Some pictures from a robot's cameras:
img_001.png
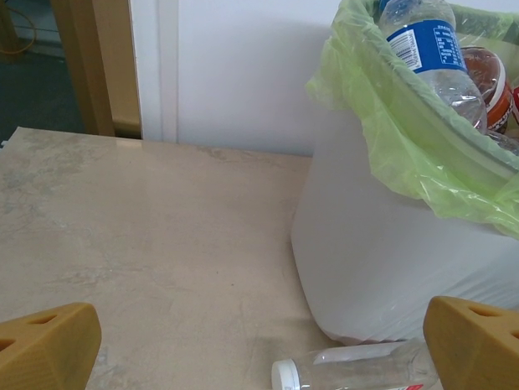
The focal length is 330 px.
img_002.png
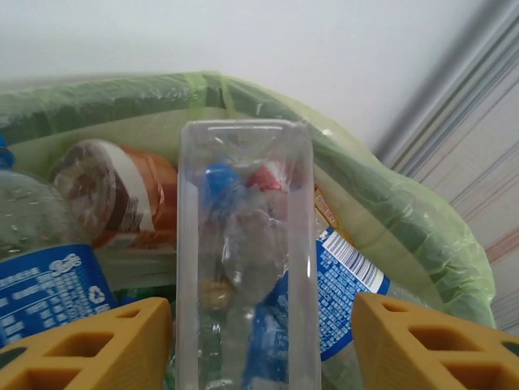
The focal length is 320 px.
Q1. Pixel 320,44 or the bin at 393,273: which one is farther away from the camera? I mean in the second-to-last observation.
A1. Pixel 320,44 is farther.

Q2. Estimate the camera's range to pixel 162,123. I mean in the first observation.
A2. About 56.7 centimetres from the camera.

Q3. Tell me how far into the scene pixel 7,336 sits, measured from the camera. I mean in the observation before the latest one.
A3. 7.2 centimetres from the camera.

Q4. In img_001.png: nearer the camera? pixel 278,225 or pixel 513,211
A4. It looks like pixel 513,211 is nearer.

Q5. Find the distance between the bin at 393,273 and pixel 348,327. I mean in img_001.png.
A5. I get 11.1 centimetres.

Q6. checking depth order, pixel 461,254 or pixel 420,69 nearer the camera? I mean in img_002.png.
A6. Closer: pixel 461,254

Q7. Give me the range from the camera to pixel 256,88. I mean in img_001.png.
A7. Maybe 52.8 centimetres.

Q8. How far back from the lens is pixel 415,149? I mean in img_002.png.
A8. Close to 68.4 centimetres.

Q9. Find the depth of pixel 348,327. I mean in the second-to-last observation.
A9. 32.7 centimetres from the camera.

